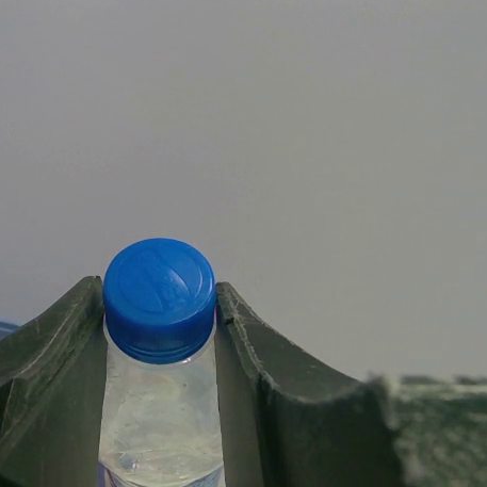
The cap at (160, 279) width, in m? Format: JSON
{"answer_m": 0.028}
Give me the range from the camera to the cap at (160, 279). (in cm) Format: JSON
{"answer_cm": 11.9}
